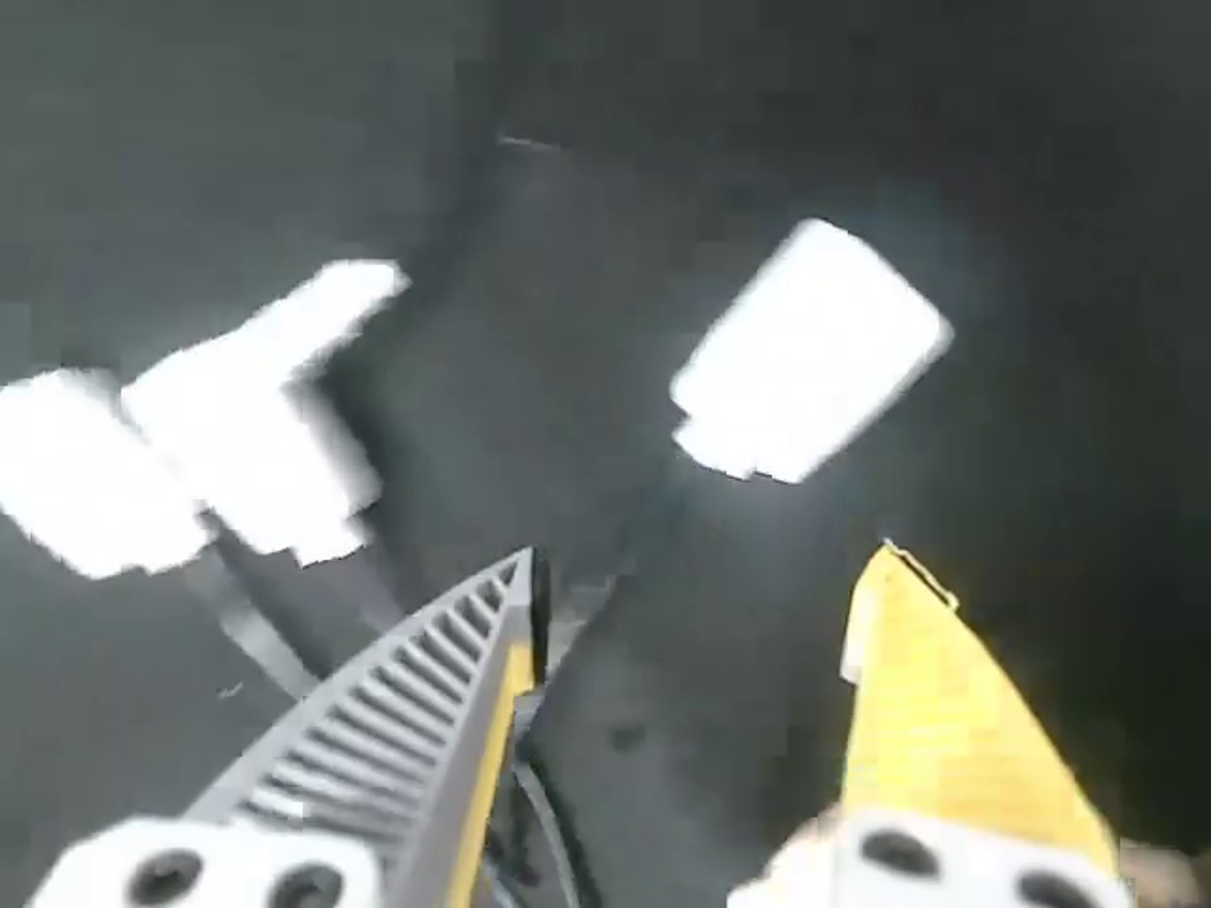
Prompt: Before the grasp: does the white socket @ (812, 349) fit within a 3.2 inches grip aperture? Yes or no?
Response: Yes.

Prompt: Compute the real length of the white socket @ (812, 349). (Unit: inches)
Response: 2.4 inches.

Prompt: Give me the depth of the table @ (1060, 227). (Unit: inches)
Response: 7.5 inches.

